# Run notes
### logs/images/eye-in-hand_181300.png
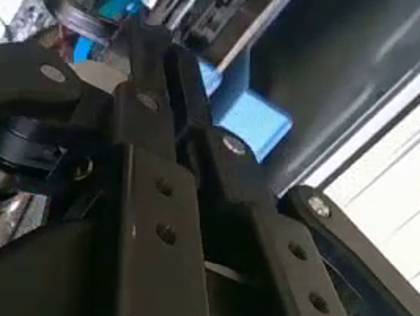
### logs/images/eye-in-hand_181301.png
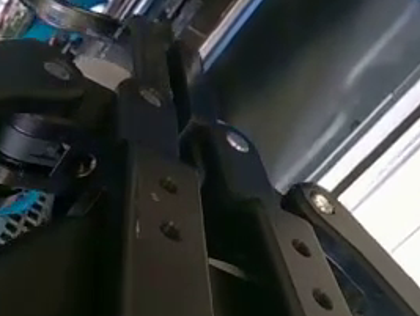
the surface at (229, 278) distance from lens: 10 centimetres
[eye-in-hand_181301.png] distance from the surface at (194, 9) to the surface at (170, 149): 7 centimetres
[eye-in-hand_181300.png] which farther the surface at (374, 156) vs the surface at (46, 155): the surface at (374, 156)
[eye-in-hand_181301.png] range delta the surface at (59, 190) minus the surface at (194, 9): -6 centimetres
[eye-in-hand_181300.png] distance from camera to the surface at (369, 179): 43 centimetres
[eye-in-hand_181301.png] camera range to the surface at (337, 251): 12 centimetres
